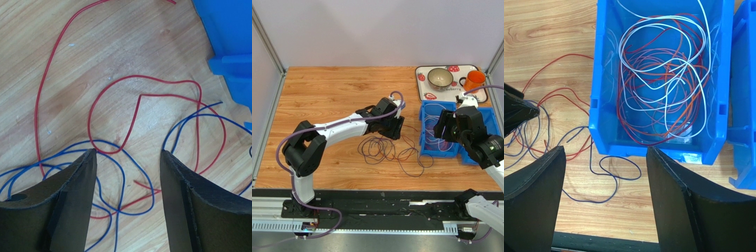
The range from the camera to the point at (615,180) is 37.3 centimeters.
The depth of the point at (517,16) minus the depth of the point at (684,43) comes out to 5.6 centimeters.
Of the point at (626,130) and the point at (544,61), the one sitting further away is the point at (544,61).
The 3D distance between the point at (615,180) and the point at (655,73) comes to 18.2 centimeters.
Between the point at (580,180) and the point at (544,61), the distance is 22.4 centimeters.
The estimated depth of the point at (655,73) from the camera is 35.1 centimeters.
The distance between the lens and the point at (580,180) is 38.2 centimeters.
